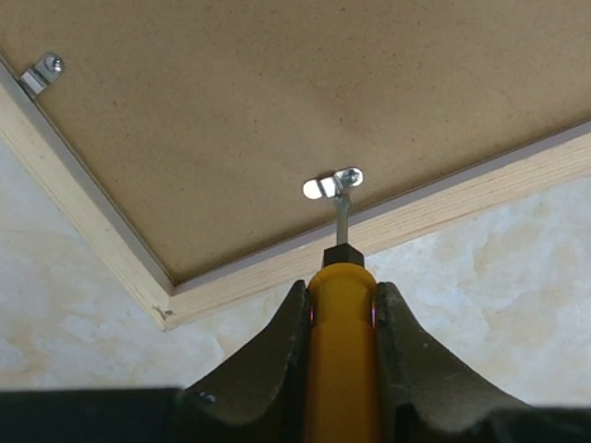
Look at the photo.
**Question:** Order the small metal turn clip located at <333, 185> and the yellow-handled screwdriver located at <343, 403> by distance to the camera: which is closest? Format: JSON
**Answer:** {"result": "yellow-handled screwdriver"}

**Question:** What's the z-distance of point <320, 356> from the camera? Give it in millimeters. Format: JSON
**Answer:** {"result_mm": 110}

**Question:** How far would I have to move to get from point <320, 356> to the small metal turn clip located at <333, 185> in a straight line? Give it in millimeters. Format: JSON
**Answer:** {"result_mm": 103}

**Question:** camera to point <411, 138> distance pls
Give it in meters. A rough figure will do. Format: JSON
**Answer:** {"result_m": 0.19}

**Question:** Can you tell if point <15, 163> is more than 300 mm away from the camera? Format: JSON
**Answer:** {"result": false}

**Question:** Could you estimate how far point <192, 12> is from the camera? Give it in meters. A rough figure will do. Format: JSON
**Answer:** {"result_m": 0.18}

